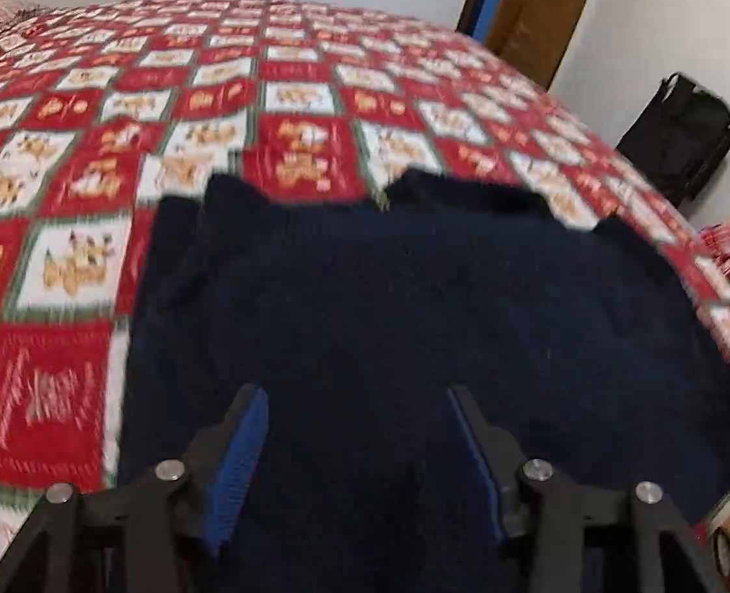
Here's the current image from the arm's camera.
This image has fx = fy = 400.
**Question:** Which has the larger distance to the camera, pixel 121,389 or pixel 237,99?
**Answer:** Pixel 237,99 is the farther one.

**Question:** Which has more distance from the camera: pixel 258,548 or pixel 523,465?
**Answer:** Pixel 258,548 is more distant.

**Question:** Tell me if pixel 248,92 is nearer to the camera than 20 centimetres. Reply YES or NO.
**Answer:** NO

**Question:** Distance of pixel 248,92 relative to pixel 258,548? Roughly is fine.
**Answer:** They're about 39 centimetres apart.

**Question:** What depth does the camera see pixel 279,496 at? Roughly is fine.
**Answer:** It's roughly 12 centimetres from the lens.

